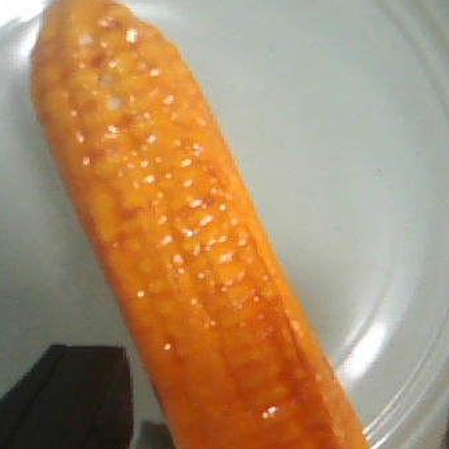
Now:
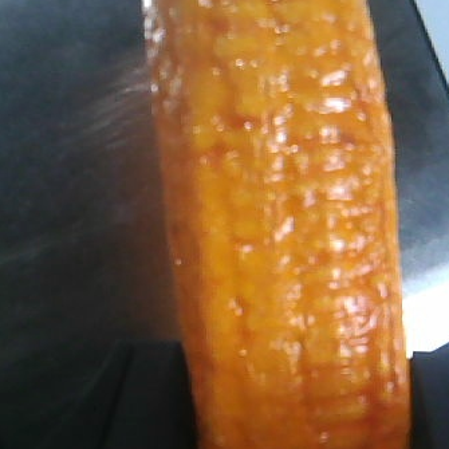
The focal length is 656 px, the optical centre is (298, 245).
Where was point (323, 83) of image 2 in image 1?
moved
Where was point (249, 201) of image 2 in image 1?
moved
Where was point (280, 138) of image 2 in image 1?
moved
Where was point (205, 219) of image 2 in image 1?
moved
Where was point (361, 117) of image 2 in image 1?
moved
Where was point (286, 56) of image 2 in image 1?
moved
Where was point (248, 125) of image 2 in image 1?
moved
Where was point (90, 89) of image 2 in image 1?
out of view
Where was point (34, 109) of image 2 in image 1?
out of view
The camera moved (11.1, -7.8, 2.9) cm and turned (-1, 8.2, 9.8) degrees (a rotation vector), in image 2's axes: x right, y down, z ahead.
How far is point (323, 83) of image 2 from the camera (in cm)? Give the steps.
Match in image 1: it moved, so can't triangulate
Depth ≈ 9.5 cm
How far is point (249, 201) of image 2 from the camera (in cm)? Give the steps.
Match in image 1: it moved, so can't triangulate
Depth ≈ 9.2 cm
